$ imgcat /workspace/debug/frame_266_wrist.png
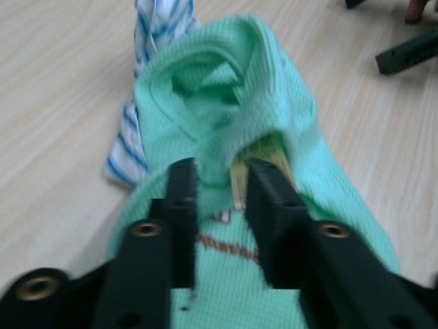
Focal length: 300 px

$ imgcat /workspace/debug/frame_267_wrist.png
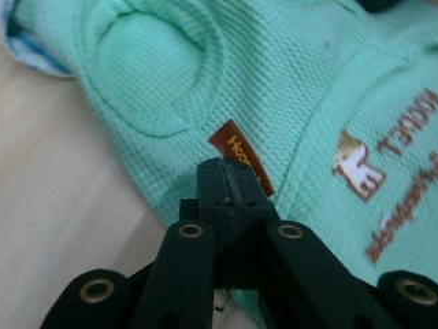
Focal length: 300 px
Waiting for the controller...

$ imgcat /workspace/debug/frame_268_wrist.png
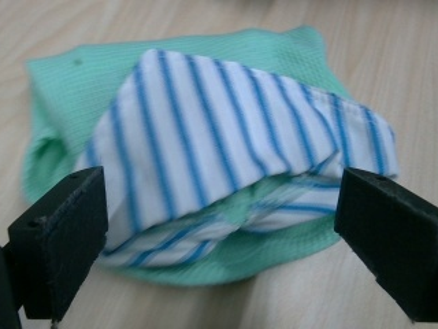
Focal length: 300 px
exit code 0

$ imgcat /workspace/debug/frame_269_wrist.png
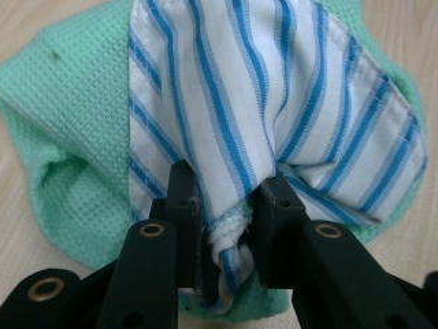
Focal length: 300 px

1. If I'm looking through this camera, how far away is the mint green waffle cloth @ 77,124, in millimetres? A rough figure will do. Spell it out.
ninety-two millimetres
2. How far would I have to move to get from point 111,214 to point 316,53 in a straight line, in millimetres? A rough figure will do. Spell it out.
eighty-one millimetres
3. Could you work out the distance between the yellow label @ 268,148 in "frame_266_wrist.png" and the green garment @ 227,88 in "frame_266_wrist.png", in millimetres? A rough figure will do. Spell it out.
seventy-six millimetres
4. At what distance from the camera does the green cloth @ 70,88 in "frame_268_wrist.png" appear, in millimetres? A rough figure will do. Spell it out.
one hundred thirty-four millimetres
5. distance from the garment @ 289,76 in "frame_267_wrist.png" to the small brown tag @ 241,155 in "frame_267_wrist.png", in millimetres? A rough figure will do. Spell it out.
thirty-three millimetres
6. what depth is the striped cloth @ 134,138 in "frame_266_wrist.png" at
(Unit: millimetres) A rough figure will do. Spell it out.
one hundred sixty-six millimetres
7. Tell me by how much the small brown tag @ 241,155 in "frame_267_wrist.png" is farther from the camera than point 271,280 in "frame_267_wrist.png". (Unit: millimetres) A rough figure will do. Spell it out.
twenty-six millimetres
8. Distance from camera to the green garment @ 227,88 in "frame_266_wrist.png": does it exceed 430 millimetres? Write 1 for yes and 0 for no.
0
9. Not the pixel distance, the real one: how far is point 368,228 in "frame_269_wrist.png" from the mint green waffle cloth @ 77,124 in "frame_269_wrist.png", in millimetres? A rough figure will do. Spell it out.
one hundred two millimetres
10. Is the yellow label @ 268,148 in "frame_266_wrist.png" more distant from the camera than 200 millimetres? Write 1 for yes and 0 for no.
0
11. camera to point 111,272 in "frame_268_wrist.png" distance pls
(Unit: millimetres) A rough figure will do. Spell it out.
one hundred thirty millimetres
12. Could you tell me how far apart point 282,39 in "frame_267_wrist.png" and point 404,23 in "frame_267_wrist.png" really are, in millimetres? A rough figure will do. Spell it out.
ninety millimetres
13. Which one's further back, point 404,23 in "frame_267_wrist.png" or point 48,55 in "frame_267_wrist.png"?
point 404,23 in "frame_267_wrist.png"
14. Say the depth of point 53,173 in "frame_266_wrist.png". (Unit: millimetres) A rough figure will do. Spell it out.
one hundred sixty-five millimetres
